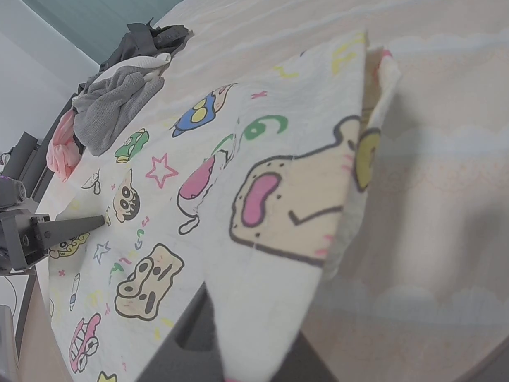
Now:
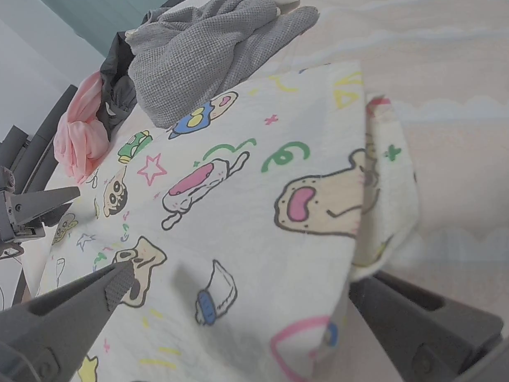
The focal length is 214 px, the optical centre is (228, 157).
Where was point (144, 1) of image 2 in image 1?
[136, 13]
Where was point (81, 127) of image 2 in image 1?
[60, 148]
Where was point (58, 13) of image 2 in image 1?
[59, 28]
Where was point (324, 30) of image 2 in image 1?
[157, 96]
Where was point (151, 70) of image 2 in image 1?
[80, 126]
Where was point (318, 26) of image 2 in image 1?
[158, 92]
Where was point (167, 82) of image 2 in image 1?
[86, 132]
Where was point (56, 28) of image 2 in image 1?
[58, 42]
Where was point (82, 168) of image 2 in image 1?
[63, 173]
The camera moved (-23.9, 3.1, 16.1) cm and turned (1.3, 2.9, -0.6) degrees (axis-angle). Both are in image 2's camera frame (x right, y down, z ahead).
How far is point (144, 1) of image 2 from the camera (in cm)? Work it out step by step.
Match in image 1: (136, 13)
Lens distortion: too large to triangulate
Depth ≈ 135.2 cm
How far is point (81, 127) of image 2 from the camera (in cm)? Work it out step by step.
Match in image 1: (60, 148)
Lens distortion: too large to triangulate
Depth ≈ 30.4 cm
